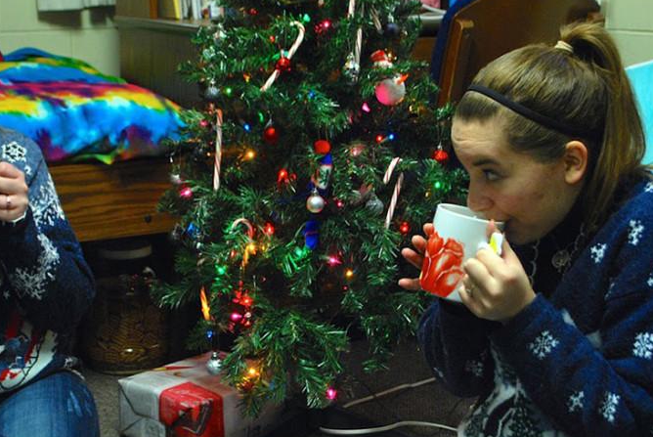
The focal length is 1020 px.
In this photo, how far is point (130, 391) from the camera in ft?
6.63

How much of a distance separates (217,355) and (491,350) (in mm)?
911

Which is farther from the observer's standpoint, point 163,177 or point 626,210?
point 163,177

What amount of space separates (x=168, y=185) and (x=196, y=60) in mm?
308

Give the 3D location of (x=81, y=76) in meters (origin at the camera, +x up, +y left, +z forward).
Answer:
(0.36, 0.63, 2.58)

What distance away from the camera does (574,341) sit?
1063 mm

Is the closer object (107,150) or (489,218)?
(489,218)

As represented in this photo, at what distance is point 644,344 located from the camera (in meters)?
1.06

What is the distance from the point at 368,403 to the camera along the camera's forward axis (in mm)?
2248

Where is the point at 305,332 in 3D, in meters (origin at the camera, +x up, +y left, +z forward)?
(-0.21, 0.04, 1.89)

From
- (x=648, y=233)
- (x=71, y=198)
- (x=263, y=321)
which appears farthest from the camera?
(x=71, y=198)

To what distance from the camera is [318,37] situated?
191 cm

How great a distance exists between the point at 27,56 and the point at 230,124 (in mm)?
1122

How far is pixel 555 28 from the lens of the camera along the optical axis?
7.17 ft

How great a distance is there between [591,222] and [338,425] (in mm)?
1072

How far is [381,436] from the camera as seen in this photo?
207 cm

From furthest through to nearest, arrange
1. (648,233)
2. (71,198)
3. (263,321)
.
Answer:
(71,198) > (263,321) > (648,233)

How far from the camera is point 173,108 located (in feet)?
7.74

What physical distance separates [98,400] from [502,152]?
138 cm

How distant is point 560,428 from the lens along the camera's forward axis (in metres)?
1.11

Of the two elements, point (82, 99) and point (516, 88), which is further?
point (82, 99)

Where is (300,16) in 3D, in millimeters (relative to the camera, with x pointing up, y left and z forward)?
(373, 48, 1885)

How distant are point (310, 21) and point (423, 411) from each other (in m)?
0.87
